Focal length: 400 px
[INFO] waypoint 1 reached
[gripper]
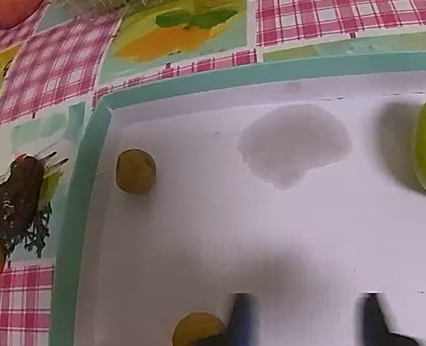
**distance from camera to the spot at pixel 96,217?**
Estimated at 21.9 cm.

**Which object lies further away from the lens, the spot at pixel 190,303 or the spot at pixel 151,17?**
The spot at pixel 151,17, it's more distant.

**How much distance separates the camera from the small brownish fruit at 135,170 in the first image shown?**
20.9 cm.

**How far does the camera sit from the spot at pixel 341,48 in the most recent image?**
22.2 cm from the camera.

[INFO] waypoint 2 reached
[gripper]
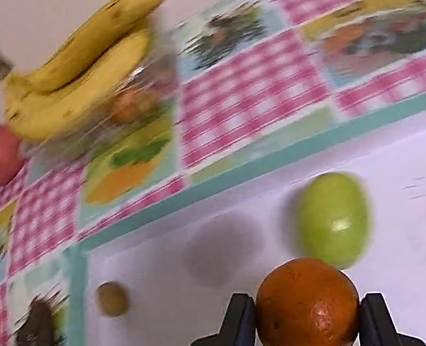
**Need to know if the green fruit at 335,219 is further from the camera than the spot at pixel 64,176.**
no

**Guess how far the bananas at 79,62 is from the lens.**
It's 37.1 cm away.

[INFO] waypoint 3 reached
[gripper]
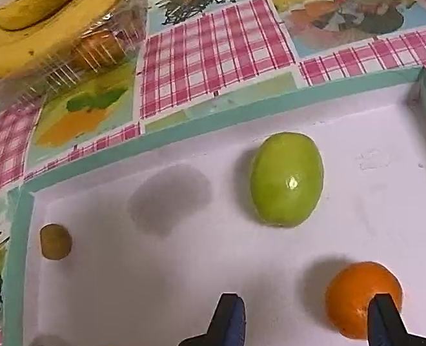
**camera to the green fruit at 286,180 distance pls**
About 19.0 cm from the camera.

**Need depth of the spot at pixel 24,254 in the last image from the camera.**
I'd estimate 25.8 cm.

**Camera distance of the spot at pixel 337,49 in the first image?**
22.3 cm.

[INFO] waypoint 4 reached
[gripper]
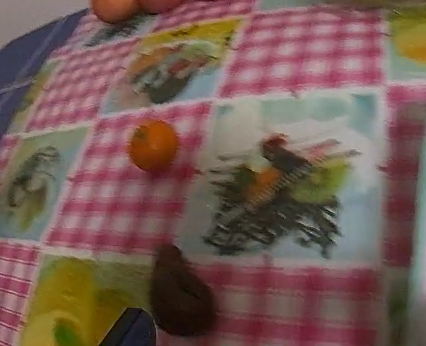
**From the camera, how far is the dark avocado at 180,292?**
It's 18.7 cm away.

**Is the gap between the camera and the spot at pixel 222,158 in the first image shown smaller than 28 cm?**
yes

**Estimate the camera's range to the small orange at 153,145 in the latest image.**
Looks like 26.1 cm.

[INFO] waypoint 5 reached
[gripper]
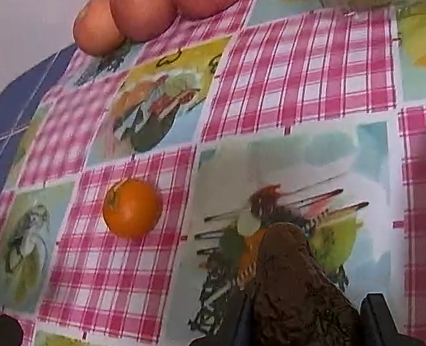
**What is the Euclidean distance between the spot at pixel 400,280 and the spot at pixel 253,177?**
Around 9.8 cm.

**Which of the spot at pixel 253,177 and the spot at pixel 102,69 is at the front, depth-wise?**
Closer: the spot at pixel 253,177

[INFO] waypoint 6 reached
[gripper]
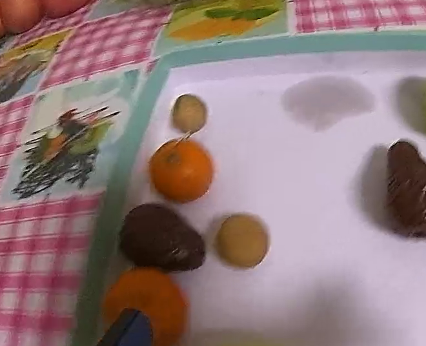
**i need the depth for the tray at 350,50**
Around 24.1 cm.

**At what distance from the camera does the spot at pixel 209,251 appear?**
About 20.2 cm from the camera.

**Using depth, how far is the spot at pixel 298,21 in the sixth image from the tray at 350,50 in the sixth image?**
Best guess: 7.2 cm.

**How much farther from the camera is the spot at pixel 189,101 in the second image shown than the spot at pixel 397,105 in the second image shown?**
Around 14.9 cm deeper.

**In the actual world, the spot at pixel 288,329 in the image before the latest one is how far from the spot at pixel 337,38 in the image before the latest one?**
roughly 20.4 cm

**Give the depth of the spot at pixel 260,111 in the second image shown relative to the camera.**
About 29.1 cm from the camera.

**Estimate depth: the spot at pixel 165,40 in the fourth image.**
I'd estimate 38.1 cm.

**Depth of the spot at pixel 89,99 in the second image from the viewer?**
The spot at pixel 89,99 in the second image sits about 34.7 cm away.

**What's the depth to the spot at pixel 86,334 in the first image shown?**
About 19.2 cm from the camera.

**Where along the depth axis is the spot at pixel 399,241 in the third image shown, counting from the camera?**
Roughly 18.7 cm.

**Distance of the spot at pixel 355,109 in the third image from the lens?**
The spot at pixel 355,109 in the third image sits about 23.3 cm away.

